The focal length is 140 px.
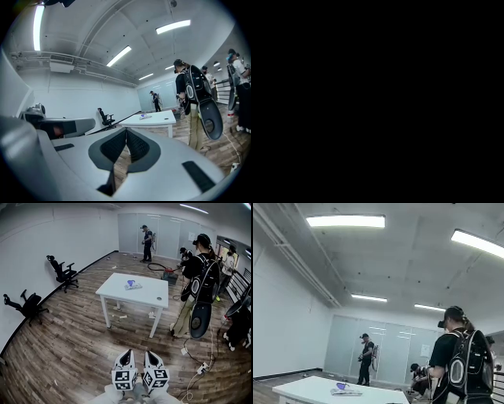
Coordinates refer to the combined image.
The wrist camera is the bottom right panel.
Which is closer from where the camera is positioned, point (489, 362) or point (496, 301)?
point (489, 362)

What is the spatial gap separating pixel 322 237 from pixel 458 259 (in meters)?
3.528

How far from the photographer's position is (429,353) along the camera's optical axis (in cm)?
507.1

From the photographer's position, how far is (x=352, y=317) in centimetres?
577.2

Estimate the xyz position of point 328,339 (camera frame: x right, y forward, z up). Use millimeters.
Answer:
(-1989, 5481, -1346)

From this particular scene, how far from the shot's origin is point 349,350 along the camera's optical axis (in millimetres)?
5255

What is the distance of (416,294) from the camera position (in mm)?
5637

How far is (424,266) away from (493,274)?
203.9 centimetres

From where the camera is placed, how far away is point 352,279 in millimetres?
5231

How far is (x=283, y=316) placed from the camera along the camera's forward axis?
3301 mm

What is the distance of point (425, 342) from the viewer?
5252 mm

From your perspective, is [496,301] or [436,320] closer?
[496,301]

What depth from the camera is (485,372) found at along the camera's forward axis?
0.764 metres

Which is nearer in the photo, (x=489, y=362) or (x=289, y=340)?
(x=489, y=362)

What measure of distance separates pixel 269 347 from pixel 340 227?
3154 mm

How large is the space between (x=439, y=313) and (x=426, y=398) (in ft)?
11.421

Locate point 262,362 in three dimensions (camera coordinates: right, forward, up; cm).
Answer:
(-255.5, 253.9, -114.9)

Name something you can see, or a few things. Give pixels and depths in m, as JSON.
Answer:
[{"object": "pack", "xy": [342, 391], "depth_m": 0.853}]
